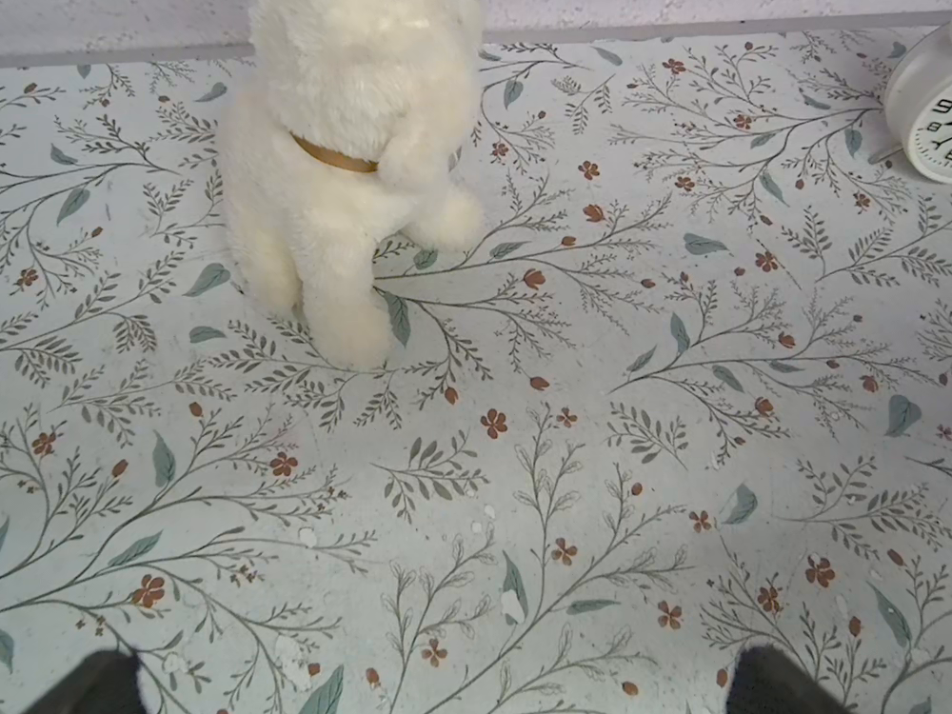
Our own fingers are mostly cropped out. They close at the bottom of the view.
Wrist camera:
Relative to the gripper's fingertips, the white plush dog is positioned 4.3 cm left, 3.8 cm up and 22.3 cm forward.
